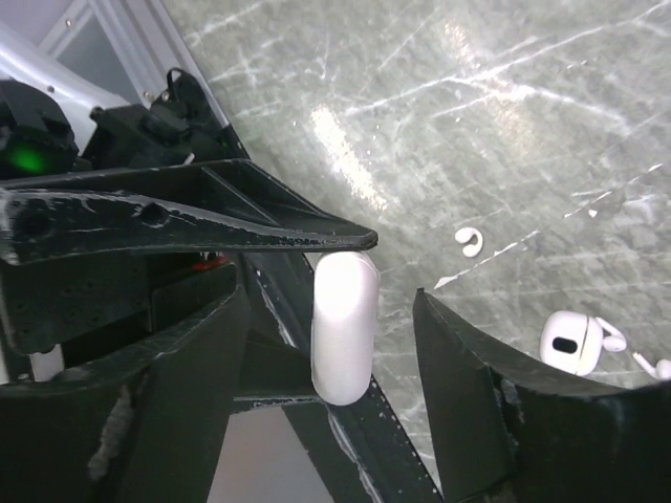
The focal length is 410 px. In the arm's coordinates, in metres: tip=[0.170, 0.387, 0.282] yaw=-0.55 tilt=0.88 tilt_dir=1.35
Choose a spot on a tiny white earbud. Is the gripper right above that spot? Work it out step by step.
Tiny white earbud: pixel (464, 235)
Spot straight below the gripper: (332, 298)
Error right in the image ≈ 0.023 m
Error up in the image ≈ 0.016 m
Image right, in the arm's axes = (cos(yaw), sin(yaw)) = (cos(-0.55), sin(-0.55)) = (0.853, -0.523)
Image up, in the arm's axes = (-sin(yaw), cos(yaw)) = (0.523, 0.853)
Move = error right × image right + error up × image up = 0.023 × (0.853, -0.523) + 0.016 × (0.523, 0.853) = (0.028, 0.002) m
Goal = tip + move = (0.170, 0.387) + (0.028, 0.002) = (0.198, 0.389) m
Length of the move = √(0.028² + 0.002²) = 0.028 m
Lined up (within 0.02 m)? 0.028 ≥ 0.02, so no
